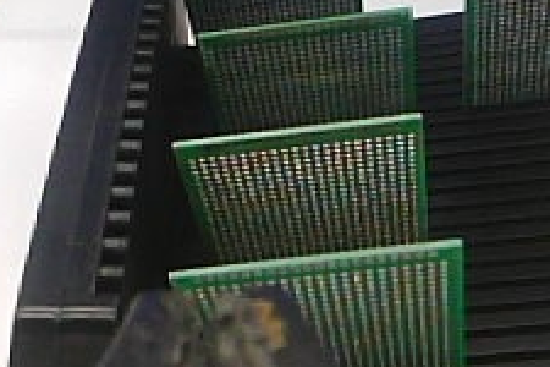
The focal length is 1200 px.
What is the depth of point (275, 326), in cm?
11.3
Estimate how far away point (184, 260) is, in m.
0.313
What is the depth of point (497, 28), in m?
0.379
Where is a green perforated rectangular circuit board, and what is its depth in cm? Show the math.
Location: (314, 187)
Edge pixels: (190, 204), (423, 177)
Size in the image = sqrt((423 - 190)**2 + (204 - 177)**2) = 235 px
Real size ~ 5.9 cm
Depth = focal length * real size / size in the image = 1200 * 5.9 / 235 = 30.1 cm
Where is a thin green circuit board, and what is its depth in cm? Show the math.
Location: (314, 69)
Edge pixels: (208, 84), (414, 59)
Size in the image = sqrt((414 - 208)**2 + (84 - 59)**2) = 208 px
Real size ~ 6.0 cm
Depth = focal length * real size / size in the image = 1200 * 6.0 / 208 = 34.6 cm
